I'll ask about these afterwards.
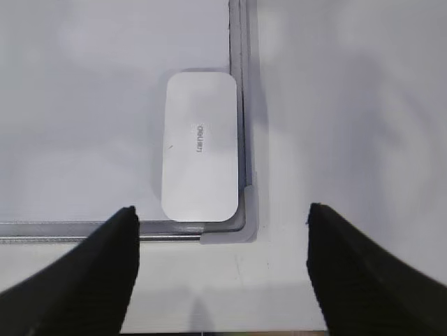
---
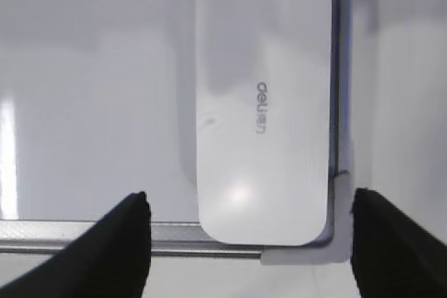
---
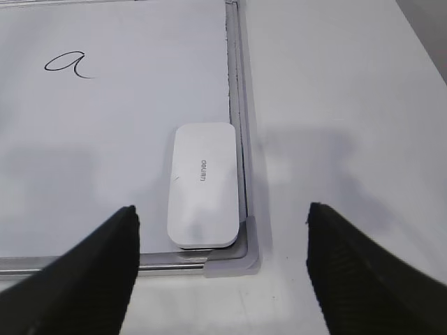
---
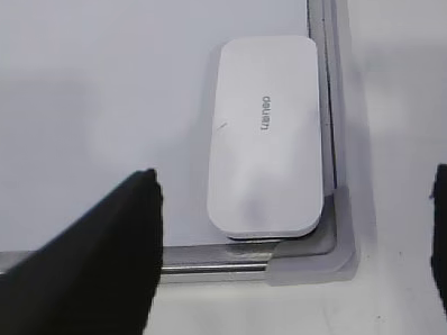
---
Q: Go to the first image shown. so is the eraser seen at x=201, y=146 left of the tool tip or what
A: Yes
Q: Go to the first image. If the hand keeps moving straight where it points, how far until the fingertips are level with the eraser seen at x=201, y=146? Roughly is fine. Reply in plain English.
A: The eraser seen at x=201, y=146 is 17 cm ahead.
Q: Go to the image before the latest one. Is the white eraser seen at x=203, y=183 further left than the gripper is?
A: Yes
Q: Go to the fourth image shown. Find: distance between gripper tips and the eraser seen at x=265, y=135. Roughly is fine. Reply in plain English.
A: 19 cm in a straight line.
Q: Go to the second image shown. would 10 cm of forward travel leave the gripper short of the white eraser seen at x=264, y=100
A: No
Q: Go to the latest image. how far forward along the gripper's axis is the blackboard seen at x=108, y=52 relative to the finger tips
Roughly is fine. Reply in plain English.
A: Something like 26 cm.
